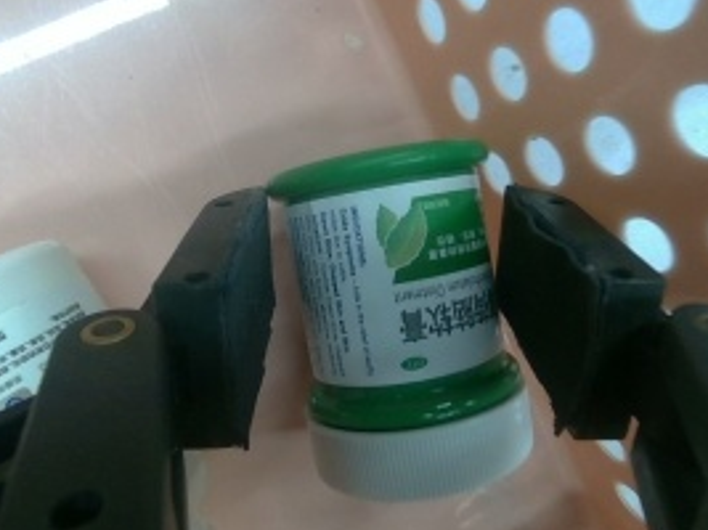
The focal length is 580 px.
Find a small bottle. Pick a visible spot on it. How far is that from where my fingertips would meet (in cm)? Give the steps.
Where the fingertips would meet: at (381, 246), depth ~ 10.8 cm
Small bottle: at (420, 404), depth ~ 8.8 cm
Ahead = object depth - fingertip depth = 8.8 - 10.8 = -2.0 cm
Right of the fingertips ~ 0.5 cm
Down from the fingertips ~ 2.5 cm
Straight-line distance = sqrt(ahead**2 + right**2 + down**2) = sqrt((-2.0)**2 + 0.5**2 + 2.5**2) = 3.2 cm
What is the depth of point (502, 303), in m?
0.09
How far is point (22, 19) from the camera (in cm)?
10.7
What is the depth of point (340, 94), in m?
0.12
